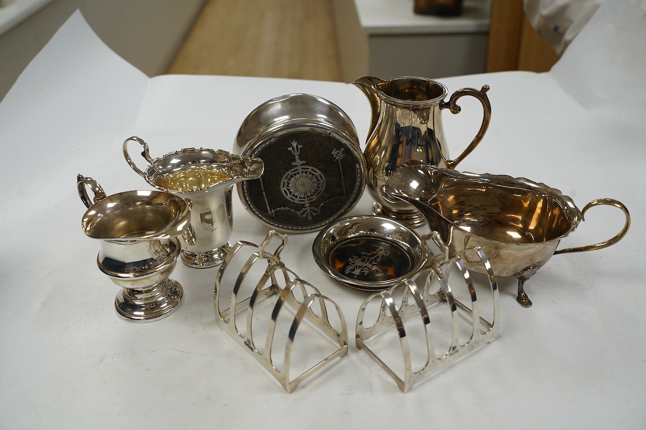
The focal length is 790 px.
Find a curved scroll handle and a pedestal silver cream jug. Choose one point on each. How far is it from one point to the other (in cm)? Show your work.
Curved scroll handle: at (458, 109), depth ≈ 60.7 cm
Pedestal silver cream jug: at (409, 133), depth ≈ 61.2 cm
Gap across the image ≈ 4.1 cm
Depth gap = 61.2 − 60.7 = 0.5 cm
Straight-line distance = √(gap across the image² + depth gap²) = √(4.1² + 0.5²) = 4.1 cm
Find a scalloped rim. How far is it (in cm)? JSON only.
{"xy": [198, 150], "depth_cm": 60.9}
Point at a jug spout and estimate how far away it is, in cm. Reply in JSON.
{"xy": [371, 98], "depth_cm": 63.9}
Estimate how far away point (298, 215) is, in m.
0.636
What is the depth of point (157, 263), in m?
0.540
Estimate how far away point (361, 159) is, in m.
0.621
